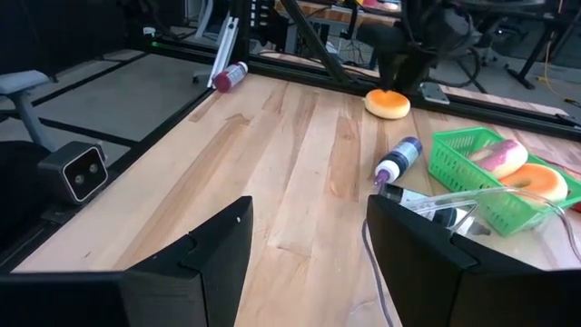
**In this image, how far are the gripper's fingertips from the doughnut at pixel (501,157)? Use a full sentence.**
Measured at the fingertips, my distance to the doughnut at pixel (501,157) is 33.5 centimeters.

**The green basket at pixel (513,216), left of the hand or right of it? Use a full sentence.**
With respect to the fingers, the green basket is located on the right.

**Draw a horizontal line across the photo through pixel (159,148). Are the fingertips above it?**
No.

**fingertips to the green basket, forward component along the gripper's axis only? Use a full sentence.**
For the fingertips to be even with the green basket, the arm must advance 16.6 centimeters.

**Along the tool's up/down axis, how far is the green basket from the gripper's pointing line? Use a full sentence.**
From the hand camera's perspective, the green basket is offset from the gripper centerline by 10.4 centimeters down.

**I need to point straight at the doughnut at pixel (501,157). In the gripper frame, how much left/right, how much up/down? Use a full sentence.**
To line the gripper up with the doughnut at pixel (501,157) in its own frame, it should move 23.8 centimeters right and 6.2 centimeters down.

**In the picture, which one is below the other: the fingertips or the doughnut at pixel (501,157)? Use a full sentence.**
In the picture, the fingertips are below the doughnut at pixel (501,157).

